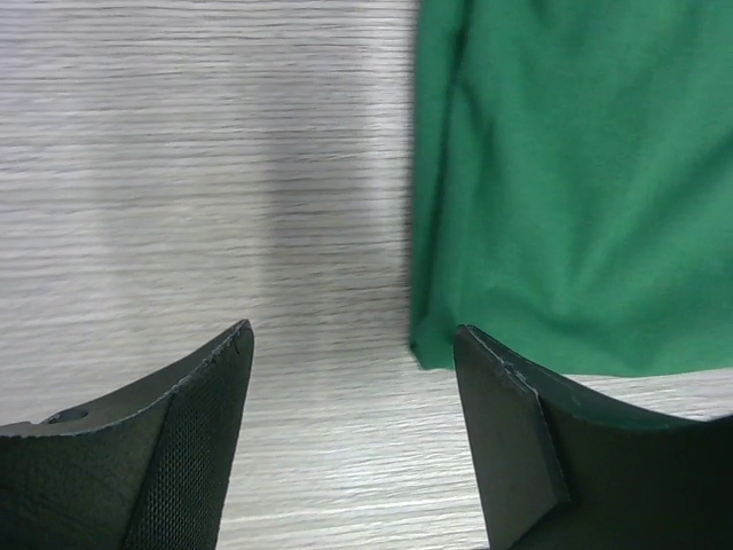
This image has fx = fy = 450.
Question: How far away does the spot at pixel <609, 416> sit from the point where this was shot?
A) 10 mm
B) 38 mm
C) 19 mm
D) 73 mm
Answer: D

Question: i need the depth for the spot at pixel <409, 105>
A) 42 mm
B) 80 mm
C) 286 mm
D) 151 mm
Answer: D

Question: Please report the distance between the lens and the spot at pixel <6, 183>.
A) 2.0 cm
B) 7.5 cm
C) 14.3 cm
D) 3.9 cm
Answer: C

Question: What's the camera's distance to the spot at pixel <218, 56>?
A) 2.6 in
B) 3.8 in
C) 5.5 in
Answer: C

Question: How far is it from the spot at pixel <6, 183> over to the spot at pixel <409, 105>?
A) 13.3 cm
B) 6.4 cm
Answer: A

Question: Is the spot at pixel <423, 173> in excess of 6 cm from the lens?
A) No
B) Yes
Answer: B

